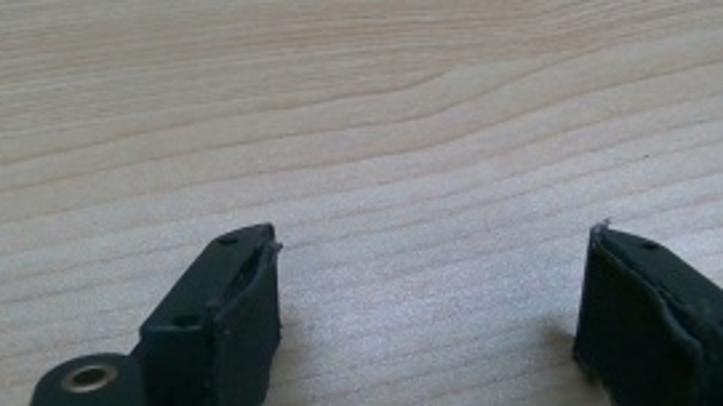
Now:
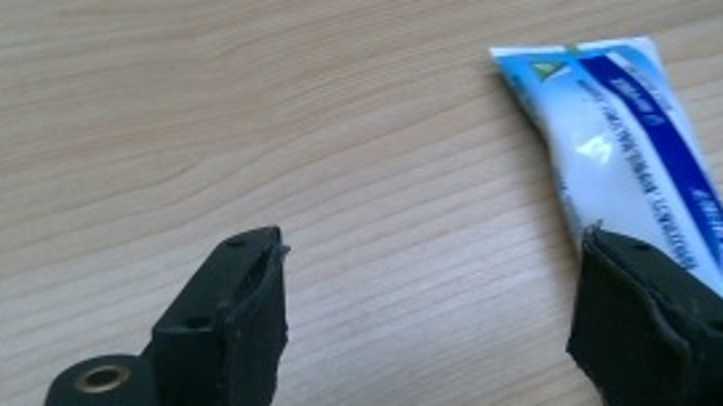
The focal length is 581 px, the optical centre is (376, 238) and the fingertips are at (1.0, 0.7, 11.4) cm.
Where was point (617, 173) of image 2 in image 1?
out of view
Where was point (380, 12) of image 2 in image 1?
out of view
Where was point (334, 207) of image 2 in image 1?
[636, 150]
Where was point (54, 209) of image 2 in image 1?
[258, 106]
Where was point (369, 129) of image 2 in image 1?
[672, 57]
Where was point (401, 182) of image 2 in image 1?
out of view
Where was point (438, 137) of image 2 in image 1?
out of view
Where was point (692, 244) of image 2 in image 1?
out of view
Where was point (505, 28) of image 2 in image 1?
out of view
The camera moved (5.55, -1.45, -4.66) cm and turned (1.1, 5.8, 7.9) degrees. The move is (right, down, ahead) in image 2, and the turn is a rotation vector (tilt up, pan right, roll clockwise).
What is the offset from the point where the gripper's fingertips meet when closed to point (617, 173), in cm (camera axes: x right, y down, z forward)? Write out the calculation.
Match in image 1: out of view, so can't triangulate
Estimated depth ≈ 16.0 cm
Right of the camera = (x - centre x) * depth / focal length = (617 - 376) * 16.0 / 581 = 6.6 cm
Down from the camera = (y - centre y) * depth / focal length = (173 - 238) * 16.0 / 581 = -1.8 cm
From the fingertips = (right, down, depth) - fingertips = (6.6, -1.8, 16.0) - (1.0, 0.7, 11.4) = (5.6, -2.5, 4.6) cm
Would the fingertips close on that exact spot? no
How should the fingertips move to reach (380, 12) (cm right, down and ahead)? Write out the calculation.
Match in image 1: out of view, so can't triangulate
Estimated depth ≈ 23.3 cm
Right of the camera = (x - centre x) * depth / focal length = (380 - 376) * 23.3 / 581 = 0.2 cm
Down from the camera = (y - centre y) * depth / focal length = (12 - 238) * 23.3 / 581 = -9.1 cm
From the fingertips = (right, down, depth) - fingertips = (0.2, -9.1, 23.3) - (1.0, 0.7, 11.4) = (-0.8, -9.8, 11.9) cm
Would the fingertips close on that exact spot? no
